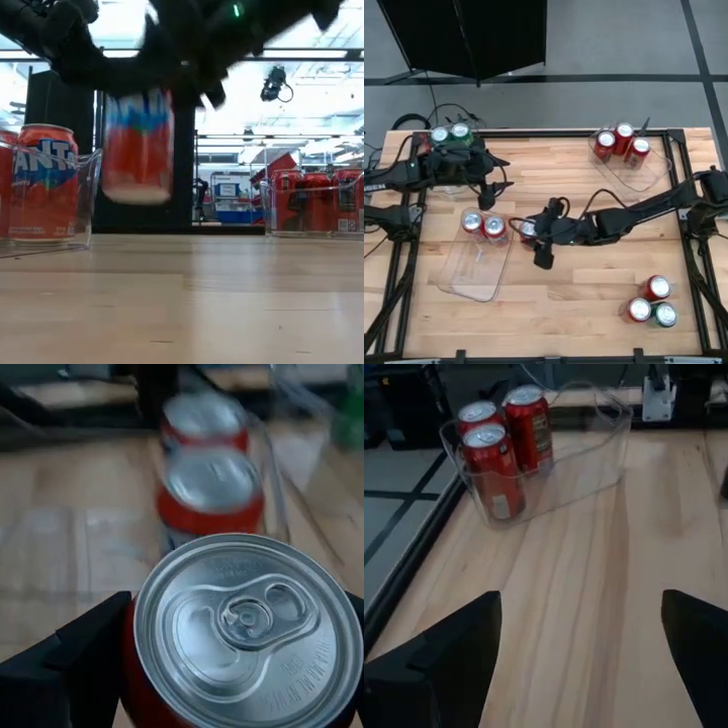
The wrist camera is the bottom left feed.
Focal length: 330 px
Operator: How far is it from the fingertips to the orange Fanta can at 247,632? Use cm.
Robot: The orange Fanta can at 247,632 is 2.7 centimeters away.
